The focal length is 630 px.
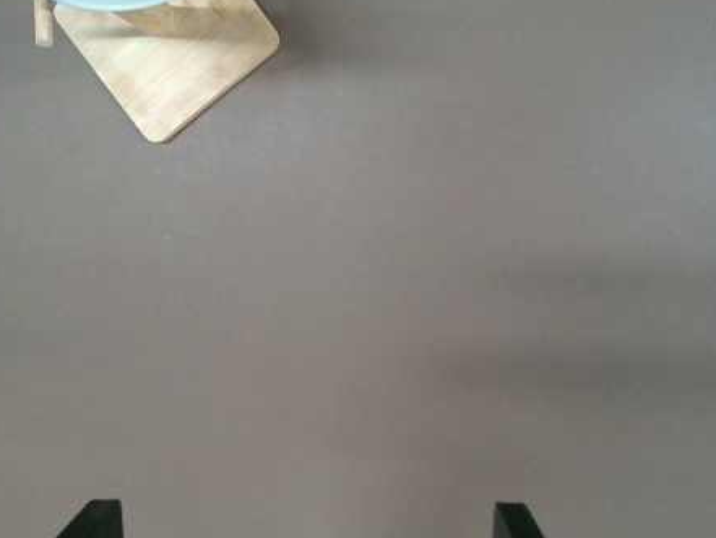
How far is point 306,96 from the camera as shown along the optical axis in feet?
1.984

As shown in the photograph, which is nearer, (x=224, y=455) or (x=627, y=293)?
(x=627, y=293)

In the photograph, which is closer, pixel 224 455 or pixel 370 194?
pixel 370 194

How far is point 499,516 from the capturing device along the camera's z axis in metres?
0.139

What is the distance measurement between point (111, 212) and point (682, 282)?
0.564 meters

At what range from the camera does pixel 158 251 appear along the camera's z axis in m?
0.634

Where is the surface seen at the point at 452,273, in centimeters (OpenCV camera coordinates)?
(9.1, 0.5, 61.6)

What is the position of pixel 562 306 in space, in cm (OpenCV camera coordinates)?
(19.9, 3.7, 61.3)

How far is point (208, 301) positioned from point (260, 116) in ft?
0.625

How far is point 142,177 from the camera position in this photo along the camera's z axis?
2.052 ft

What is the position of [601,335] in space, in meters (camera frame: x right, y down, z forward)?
(0.237, 0.065, 0.614)

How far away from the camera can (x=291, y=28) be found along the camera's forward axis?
1.960 feet

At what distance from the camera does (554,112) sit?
1.939 feet

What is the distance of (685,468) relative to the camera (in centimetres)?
62.5

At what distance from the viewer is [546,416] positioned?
62.8 centimetres

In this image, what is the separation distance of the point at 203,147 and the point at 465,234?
26.8 centimetres

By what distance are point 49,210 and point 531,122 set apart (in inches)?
19.04

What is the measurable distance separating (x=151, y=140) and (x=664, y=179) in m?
0.488

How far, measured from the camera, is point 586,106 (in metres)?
0.588

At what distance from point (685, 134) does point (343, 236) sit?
33.0 cm

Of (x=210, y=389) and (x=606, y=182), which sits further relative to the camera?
(x=210, y=389)
